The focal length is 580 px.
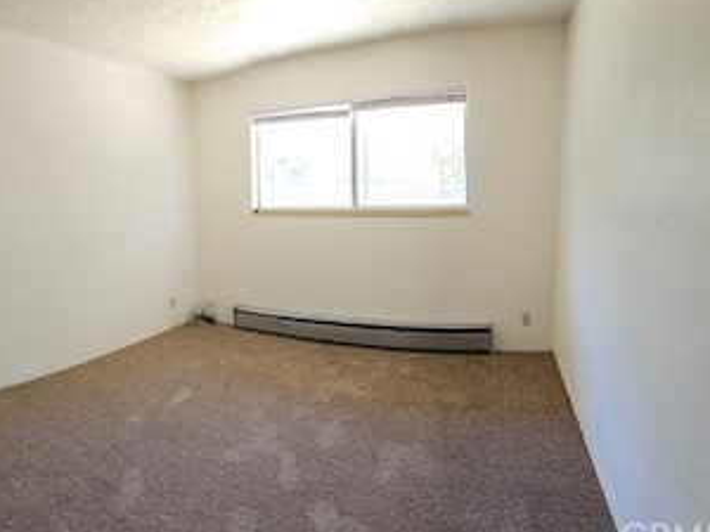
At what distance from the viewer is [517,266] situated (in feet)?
13.2

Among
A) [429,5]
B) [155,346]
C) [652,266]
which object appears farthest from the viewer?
[155,346]

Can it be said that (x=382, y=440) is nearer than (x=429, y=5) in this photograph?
Yes

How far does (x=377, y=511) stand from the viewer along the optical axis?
205 centimetres

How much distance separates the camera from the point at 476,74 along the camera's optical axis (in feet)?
12.7

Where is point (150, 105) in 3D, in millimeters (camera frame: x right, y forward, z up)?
(-1514, 4015, 1194)

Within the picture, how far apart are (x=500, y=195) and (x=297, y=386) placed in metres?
1.77

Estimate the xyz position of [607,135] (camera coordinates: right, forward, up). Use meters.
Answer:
(0.87, 2.43, 0.48)

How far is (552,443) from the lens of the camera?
2706 millimetres

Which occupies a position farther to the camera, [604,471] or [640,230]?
[604,471]

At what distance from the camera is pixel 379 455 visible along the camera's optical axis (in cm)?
247

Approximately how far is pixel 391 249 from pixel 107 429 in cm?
229

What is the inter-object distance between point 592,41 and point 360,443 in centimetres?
197

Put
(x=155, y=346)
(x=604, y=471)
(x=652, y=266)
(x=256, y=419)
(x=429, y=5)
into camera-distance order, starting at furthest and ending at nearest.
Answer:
1. (x=155, y=346)
2. (x=429, y=5)
3. (x=256, y=419)
4. (x=604, y=471)
5. (x=652, y=266)

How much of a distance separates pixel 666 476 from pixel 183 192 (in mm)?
3694

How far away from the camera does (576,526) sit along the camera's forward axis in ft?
6.86

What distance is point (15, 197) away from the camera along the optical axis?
9.75ft

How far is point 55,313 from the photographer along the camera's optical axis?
10.7ft

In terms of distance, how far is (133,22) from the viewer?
292cm

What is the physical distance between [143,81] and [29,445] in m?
2.71

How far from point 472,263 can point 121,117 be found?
2.54 m

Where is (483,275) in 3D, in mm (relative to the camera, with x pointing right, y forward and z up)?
(753, 4043, -61)
